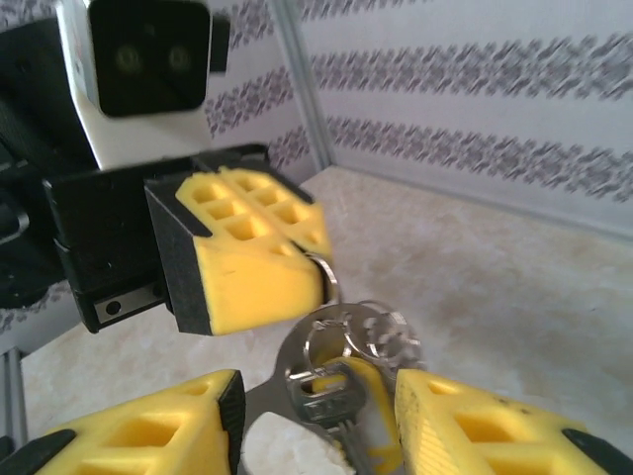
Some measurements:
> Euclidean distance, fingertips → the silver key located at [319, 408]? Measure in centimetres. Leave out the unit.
2.1
